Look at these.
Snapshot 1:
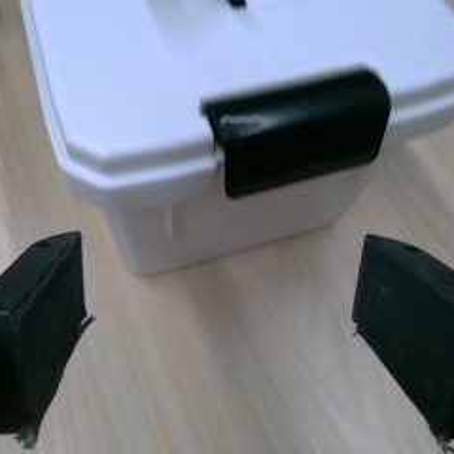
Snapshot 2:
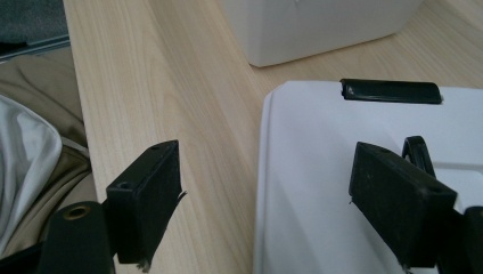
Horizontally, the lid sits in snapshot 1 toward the left.
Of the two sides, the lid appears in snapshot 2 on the right.
